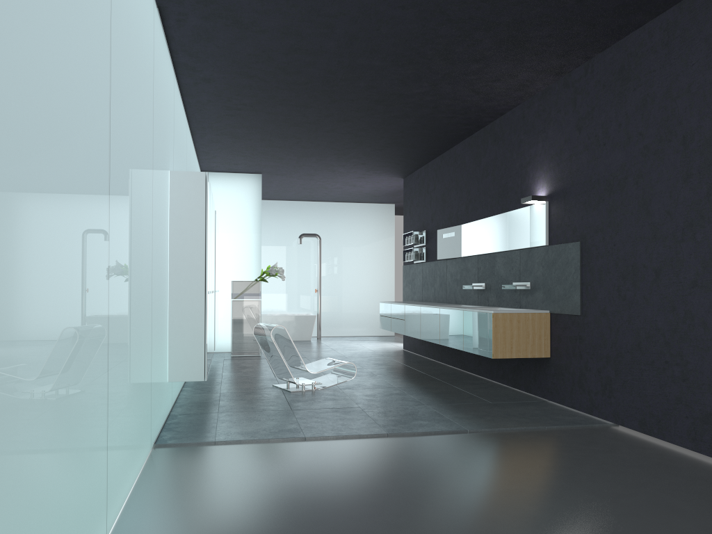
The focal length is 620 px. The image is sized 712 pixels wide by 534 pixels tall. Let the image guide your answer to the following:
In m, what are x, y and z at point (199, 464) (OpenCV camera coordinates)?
(-1.20, 1.42, 4.76)

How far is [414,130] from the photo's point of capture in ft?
31.2

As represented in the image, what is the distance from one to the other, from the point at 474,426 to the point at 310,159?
7076 mm

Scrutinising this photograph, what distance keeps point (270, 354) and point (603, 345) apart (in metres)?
4.16

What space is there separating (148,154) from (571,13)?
3859mm

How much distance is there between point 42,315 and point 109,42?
1.82 m

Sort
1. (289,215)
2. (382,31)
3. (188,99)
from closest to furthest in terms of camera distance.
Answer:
(382,31), (188,99), (289,215)

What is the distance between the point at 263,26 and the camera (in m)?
5.75

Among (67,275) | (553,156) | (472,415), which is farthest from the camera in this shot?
(553,156)

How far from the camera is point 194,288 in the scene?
6503 mm

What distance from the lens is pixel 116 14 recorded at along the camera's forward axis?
3496 mm

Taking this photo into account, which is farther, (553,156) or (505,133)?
(505,133)

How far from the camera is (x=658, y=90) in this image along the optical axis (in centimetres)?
552

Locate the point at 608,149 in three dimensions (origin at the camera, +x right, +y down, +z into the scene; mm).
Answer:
(2557, -1328, 6237)

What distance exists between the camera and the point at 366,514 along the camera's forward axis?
3709 mm

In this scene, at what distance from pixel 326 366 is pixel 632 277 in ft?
13.4

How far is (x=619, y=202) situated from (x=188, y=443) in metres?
4.65

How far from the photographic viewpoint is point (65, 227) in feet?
8.01

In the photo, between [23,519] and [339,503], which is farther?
[339,503]

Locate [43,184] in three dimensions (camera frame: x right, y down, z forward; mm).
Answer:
(-1095, -336, 2160)

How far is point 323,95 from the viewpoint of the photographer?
7.82 meters

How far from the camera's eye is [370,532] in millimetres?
3422

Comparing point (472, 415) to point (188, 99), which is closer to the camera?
point (472, 415)
